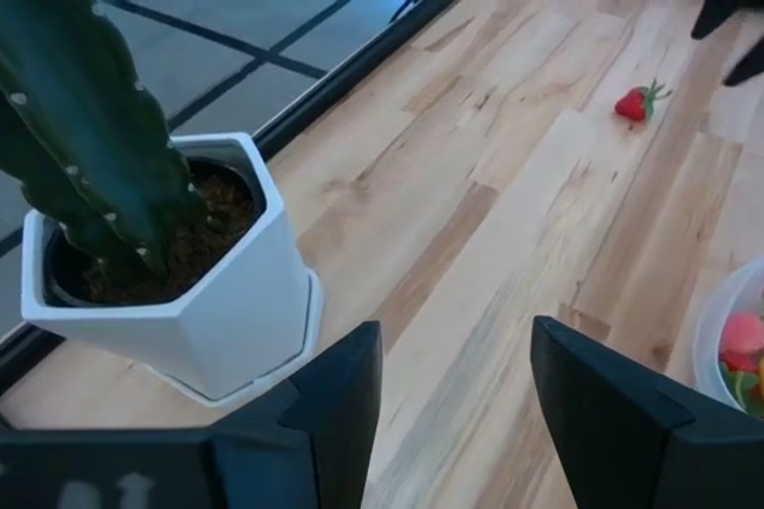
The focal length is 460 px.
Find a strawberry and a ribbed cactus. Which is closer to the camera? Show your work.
Strawberry: at (635, 105), depth ≈ 48.0 cm
Ribbed cactus: at (57, 110), depth ≈ 16.4 cm
Comparison: 16.4 < 48.0
Closer: ribbed cactus
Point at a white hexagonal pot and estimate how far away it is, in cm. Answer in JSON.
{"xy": [224, 340], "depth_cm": 25.0}
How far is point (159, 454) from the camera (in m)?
0.035
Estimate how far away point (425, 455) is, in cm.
30.1
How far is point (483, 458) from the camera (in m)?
0.298
